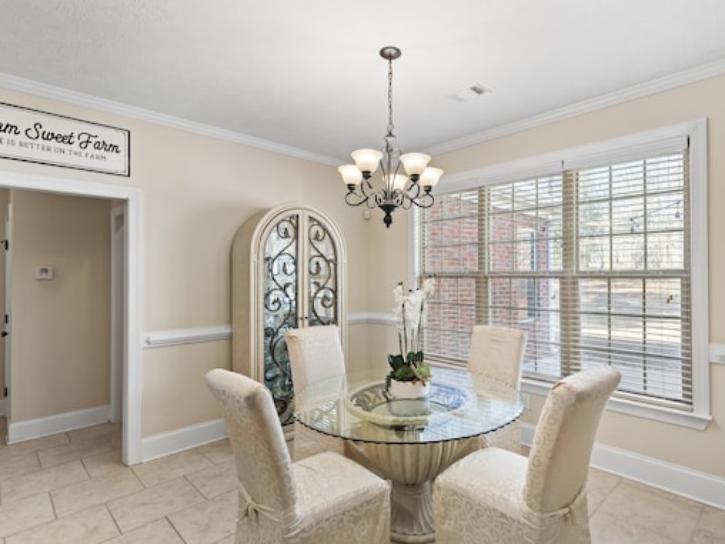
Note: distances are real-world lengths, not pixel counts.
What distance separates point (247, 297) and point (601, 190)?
2.87 m

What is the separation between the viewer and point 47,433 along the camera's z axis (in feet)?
13.4

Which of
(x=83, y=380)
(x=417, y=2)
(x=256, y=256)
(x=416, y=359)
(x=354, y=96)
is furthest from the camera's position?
(x=83, y=380)

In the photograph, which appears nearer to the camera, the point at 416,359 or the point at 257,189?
the point at 416,359

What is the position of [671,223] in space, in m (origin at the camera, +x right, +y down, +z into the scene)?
(2.02, -0.32, 2.66)

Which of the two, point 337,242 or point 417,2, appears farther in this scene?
point 337,242

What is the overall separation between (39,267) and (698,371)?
5223 millimetres

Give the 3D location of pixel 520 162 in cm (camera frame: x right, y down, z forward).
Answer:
(131, -91, 348)

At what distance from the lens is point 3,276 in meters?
4.60

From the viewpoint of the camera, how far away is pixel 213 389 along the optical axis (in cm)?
186

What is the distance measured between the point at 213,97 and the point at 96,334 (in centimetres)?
269

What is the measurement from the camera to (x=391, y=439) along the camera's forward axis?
6.37 feet

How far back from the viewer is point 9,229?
403 centimetres

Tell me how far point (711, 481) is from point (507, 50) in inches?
112

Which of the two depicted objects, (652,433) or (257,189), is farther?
(257,189)

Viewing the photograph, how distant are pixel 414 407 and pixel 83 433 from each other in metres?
3.39

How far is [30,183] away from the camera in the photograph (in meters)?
3.01

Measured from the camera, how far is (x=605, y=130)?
9.74 ft

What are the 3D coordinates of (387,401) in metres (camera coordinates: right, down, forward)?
(0.15, 0.72, 2.41)

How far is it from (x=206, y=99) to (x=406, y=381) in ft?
7.90

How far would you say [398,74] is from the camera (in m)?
2.69

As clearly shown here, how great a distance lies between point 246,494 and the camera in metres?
1.91

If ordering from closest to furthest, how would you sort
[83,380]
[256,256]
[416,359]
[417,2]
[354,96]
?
1. [417,2]
2. [416,359]
3. [354,96]
4. [256,256]
5. [83,380]
